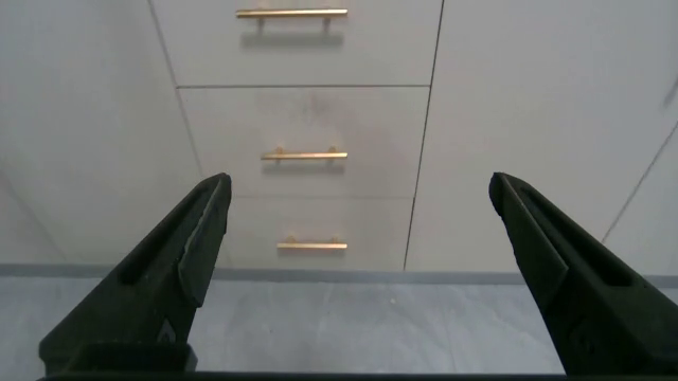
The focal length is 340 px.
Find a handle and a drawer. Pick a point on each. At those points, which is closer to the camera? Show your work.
Handle: pixel (279, 155), depth ~ 61.9 cm
Drawer: pixel (368, 48), depth ~ 50.6 cm
Compare the depths: 50.6 < 61.9
Closer: drawer
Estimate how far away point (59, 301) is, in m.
0.899
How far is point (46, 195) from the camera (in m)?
0.717
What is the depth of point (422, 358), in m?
0.745
